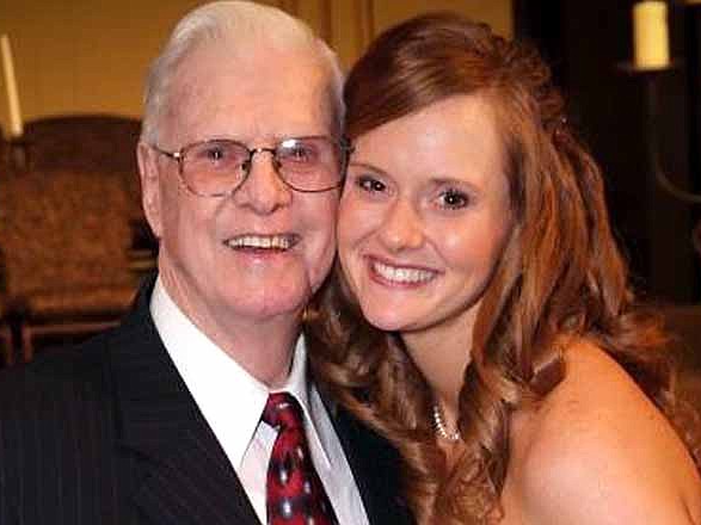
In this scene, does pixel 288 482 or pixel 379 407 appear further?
pixel 379 407

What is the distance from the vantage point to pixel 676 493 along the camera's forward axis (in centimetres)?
187

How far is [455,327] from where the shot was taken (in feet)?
7.06

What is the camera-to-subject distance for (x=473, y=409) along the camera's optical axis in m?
2.08

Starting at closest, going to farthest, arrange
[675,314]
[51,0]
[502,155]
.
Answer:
[502,155]
[675,314]
[51,0]

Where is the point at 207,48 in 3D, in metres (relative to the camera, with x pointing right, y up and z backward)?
(-0.18, 0.26, -1.93)

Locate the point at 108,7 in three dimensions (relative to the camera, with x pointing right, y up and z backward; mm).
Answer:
(-1525, 1604, -9814)

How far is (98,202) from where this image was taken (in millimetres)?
6759

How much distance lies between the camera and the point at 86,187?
677 centimetres

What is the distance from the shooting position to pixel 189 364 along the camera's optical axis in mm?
1950

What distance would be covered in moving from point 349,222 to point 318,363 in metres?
0.32

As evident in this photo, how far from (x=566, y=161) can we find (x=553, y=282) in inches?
6.6

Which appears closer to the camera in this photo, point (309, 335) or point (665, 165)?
point (309, 335)

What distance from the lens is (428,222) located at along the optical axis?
200 centimetres

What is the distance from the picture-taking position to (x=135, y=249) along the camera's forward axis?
7.55 metres

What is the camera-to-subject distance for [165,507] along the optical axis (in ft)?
5.86

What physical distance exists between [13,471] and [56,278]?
195 inches

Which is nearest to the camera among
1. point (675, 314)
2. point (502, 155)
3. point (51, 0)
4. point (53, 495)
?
point (53, 495)

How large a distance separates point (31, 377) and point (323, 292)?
0.65 meters

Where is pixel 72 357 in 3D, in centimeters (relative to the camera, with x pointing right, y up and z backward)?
(-34, -12, -190)

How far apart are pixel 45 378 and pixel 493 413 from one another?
0.59 m

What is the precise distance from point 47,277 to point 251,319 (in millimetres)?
4773
